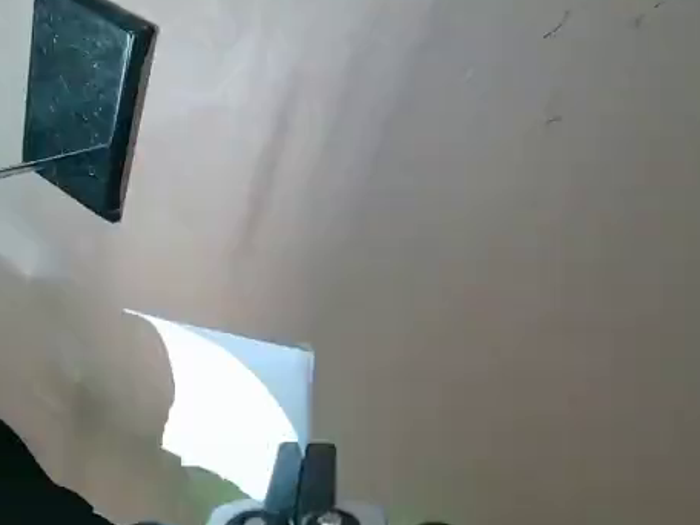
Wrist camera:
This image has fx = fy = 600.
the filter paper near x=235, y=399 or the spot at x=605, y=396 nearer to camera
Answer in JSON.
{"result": "filter paper near x=235, y=399"}
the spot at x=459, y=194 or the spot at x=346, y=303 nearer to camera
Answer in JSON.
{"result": "spot at x=459, y=194"}
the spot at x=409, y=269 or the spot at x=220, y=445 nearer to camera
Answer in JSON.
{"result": "spot at x=220, y=445"}
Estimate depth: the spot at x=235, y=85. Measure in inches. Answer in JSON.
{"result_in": 20}
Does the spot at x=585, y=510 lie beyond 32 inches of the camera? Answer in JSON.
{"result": false}
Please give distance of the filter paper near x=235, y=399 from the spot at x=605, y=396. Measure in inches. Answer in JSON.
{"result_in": 14}
